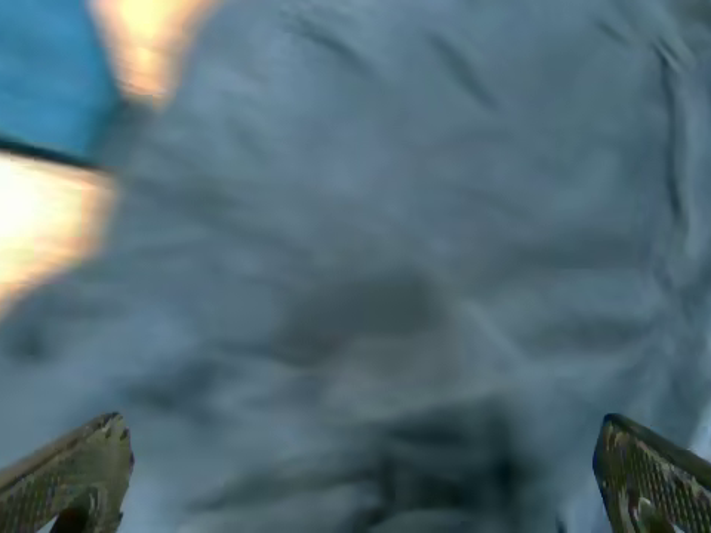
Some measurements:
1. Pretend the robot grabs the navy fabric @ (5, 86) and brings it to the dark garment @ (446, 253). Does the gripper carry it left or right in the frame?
right
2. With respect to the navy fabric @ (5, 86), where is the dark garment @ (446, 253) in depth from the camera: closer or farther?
farther
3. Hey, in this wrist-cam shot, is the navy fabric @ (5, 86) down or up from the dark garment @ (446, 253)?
up
